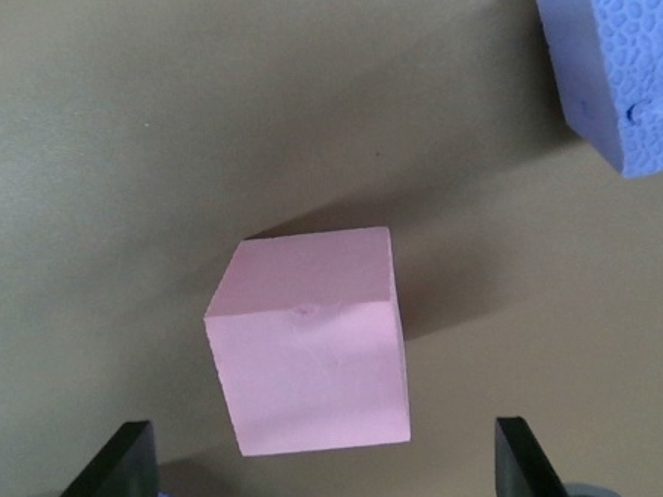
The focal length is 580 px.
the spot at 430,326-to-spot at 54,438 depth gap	4.4cm
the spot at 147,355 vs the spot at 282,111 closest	the spot at 282,111
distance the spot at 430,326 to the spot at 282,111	11.2cm
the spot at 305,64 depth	20.7cm
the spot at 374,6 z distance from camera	19.7cm
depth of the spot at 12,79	21.8cm
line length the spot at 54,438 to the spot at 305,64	22.4cm
